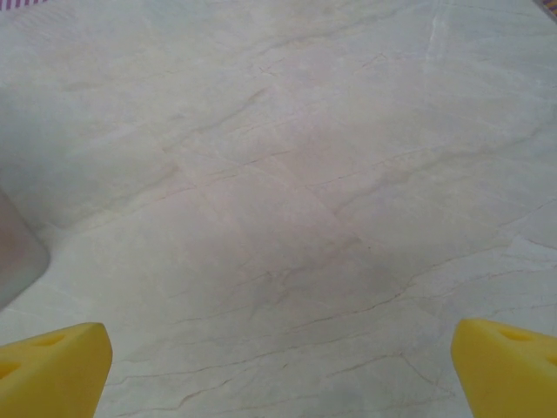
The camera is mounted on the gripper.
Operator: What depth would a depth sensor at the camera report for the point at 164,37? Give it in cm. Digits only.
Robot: 34.0
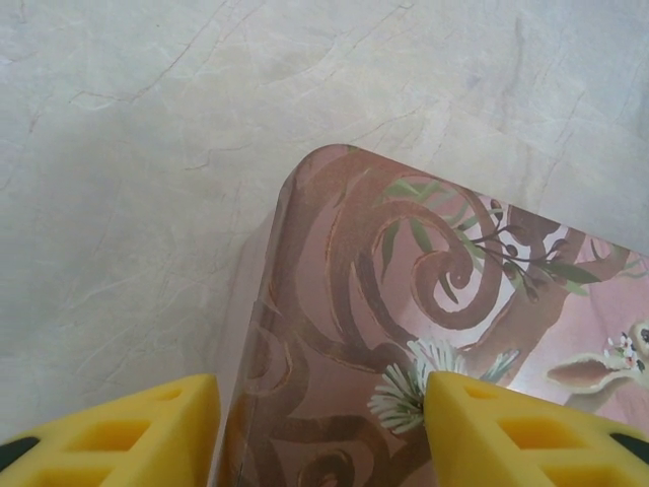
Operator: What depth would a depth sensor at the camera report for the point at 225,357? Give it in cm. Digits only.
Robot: 15.9
